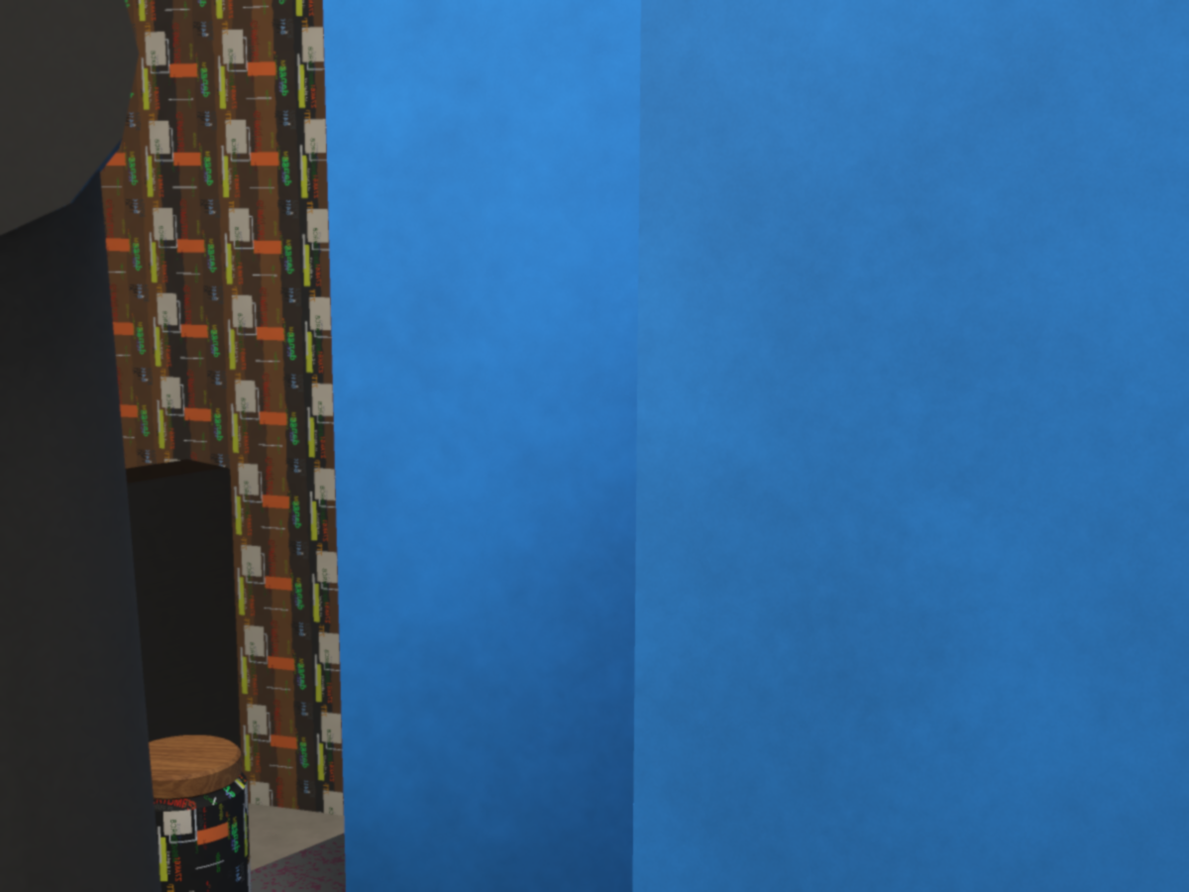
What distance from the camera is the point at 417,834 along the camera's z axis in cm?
91.2

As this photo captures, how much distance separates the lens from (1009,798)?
1.362ft

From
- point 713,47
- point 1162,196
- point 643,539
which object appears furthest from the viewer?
point 643,539

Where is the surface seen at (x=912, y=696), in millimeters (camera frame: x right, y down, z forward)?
(92, 72, 425)

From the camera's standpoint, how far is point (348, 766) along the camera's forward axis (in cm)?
91.6

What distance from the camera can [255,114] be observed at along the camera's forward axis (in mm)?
3190

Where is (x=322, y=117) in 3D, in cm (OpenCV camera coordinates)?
(-58.2, -70.3, 314.7)

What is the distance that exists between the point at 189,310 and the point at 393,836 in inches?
101.61

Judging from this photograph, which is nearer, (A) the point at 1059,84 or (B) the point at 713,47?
(A) the point at 1059,84

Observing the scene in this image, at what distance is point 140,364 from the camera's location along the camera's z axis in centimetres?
337.0

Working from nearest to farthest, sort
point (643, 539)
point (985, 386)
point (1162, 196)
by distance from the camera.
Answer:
point (1162, 196) → point (985, 386) → point (643, 539)

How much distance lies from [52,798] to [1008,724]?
0.261m

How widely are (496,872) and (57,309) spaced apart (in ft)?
2.328

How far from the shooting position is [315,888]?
103.4 cm

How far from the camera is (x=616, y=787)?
2.865 ft

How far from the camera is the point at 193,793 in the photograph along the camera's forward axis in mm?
868

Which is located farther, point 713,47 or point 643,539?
point 643,539

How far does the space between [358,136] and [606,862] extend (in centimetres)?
45.3

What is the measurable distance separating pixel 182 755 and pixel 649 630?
1.713ft

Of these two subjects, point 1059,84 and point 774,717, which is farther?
point 774,717

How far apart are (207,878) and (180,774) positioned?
2.62 inches

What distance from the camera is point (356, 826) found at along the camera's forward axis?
3.023 feet

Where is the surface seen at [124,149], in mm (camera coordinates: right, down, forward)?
(-1053, -664, 3292)
